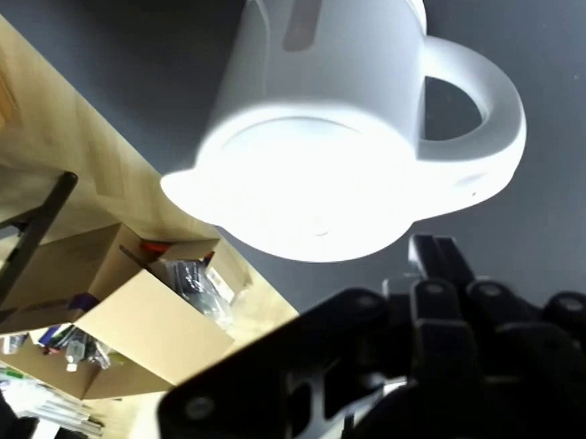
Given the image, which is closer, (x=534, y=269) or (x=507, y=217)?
(x=507, y=217)

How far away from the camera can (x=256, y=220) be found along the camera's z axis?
282 millimetres

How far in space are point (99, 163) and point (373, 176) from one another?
5.262 feet

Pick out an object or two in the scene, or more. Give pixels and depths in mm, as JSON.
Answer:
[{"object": "kettle", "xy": [330, 117], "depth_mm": 223}, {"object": "greyish strip", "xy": [303, 19], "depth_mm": 262}]

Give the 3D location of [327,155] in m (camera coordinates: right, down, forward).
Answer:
(0.017, -0.031, 0.235)

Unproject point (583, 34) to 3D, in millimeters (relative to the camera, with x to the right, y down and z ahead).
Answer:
(217, -138, 347)

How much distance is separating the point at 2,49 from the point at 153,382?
1282mm

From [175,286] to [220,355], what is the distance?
1.053ft

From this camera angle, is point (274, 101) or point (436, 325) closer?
point (436, 325)

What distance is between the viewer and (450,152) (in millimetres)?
243

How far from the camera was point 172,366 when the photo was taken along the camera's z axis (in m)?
1.861

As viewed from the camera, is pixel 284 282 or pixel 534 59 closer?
pixel 534 59

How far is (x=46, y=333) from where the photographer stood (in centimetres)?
180.1

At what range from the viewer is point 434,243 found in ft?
0.514

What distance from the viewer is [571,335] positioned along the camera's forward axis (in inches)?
4.33

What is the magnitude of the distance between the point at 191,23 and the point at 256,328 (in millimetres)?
2133

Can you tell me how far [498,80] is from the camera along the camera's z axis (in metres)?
0.283

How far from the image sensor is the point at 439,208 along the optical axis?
0.837ft
